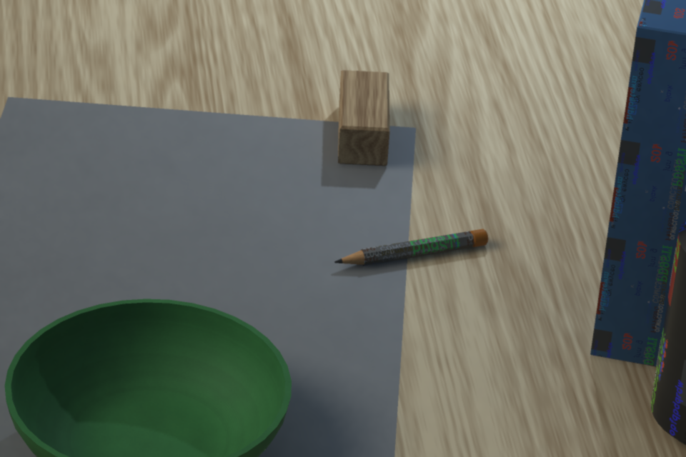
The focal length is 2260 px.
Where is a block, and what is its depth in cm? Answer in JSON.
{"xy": [364, 118], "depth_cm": 131.9}
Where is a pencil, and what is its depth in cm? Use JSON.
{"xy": [416, 248], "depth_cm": 124.5}
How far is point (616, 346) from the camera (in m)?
1.177
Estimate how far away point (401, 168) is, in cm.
132.4
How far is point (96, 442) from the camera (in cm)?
109.9
